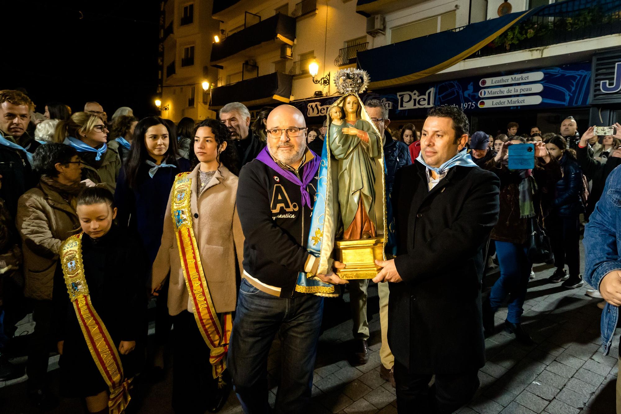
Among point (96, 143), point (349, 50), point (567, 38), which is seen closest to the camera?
point (96, 143)

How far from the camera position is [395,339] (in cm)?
224

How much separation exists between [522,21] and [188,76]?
21823 mm

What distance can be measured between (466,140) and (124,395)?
9.55ft

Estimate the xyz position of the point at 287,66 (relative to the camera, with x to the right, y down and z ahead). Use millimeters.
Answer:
(-1221, -7294, 18828)

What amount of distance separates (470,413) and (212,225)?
246 cm

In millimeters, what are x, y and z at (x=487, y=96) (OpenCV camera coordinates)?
(5618, -3502, 11484)

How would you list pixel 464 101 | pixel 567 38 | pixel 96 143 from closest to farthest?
pixel 96 143 < pixel 567 38 < pixel 464 101

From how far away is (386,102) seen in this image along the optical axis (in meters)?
14.0

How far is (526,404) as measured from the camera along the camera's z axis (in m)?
2.94

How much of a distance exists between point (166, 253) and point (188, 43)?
2737cm

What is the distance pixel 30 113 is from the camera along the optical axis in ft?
13.9

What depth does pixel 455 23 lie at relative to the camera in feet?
39.7

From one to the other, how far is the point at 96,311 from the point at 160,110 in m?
30.4

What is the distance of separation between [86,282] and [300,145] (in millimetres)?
1703

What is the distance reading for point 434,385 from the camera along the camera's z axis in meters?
2.40

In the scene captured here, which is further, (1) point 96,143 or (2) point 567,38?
(2) point 567,38

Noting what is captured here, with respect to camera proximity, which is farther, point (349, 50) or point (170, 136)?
point (349, 50)

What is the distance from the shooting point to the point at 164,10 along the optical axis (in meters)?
30.1

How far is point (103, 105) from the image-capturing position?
83.9 ft

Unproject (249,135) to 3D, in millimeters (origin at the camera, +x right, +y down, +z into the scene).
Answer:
(-657, -766, 3893)

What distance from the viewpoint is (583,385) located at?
319cm

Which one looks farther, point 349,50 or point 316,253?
point 349,50
